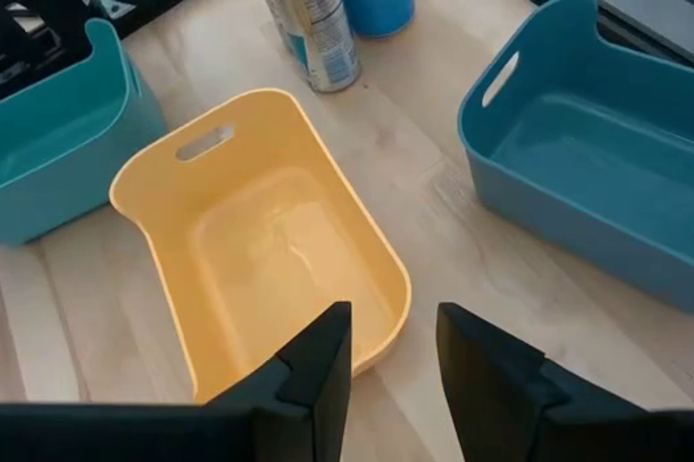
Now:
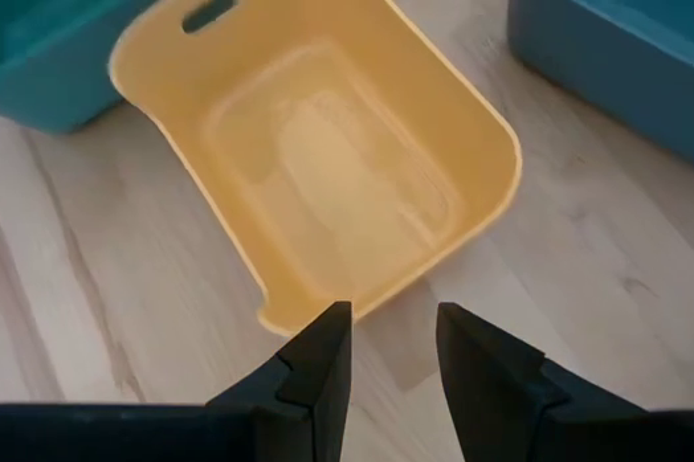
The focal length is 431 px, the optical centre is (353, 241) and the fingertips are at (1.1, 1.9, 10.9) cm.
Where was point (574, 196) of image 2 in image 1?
[554, 336]
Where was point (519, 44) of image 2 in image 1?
[483, 194]
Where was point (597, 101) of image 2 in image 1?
[564, 246]
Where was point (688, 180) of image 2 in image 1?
[664, 316]
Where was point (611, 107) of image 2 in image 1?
[577, 253]
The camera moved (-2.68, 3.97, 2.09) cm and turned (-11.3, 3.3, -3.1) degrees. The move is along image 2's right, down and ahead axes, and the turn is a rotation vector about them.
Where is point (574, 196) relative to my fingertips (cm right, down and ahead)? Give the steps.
In image 1: (554, 336)
Lens distortion: small
With the camera's turn undone = (554, 336) rotated by (11.3, -3.3, 3.1) degrees = (517, 258)
Disparity in y = 258 − 196 = 62 px
Pixels from centre = 258 − 241 = 17 px
Depth = (focal length × move down − pixels from centre × move ahead) / disparity = (431 × 3.97 − 17 × 2.09) / 62 = (1711.07 − 35.53) / 62 = 1675.54 / 62 = 27.0 cm
Right of the camera = (x − centre x) × depth / focal length = (574 − 353) × 27.0 / 431 = 13.8 cm
Down from the camera = (y − centre y) × depth / focal length = (196 − 241) × 27.0 / 431 = -2.8 cm
Offset = (right, down, depth) − fingertips = (13.8, -2.8, 27.0) − (1.1, 1.9, 10.9) = (12.7, -4.7, 16.1) cm
Between the fingers? no
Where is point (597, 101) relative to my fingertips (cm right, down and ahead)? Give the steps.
In image 1: (564, 246)
Lens distortion: small
With the camera's turn undone = (564, 246) rotated by (11.3, -3.3, 3.1) degrees = (539, 172)
Disparity in y = 172 − 101 = 71 px
Pixels from centre = 172 − 241 = -69 px
Depth = (focal length × move down − pixels from centre × move ahead) / disparity = (431 × 3.97 − (-69) × 2.09) / 71 = (1711.07 − (-144.21)) / 71 = 1855.28 / 71 = 26.1 cm
Right of the camera ≈ 15.0 cm
Down from the camera ≈ -8.6 cm
Offset = (right, down, depth) − fingertips = (15.0, -8.6, 26.1) − (1.1, 1.9, 10.9) = (13.9, -10.5, 15.2) cm
Between the fingers? no
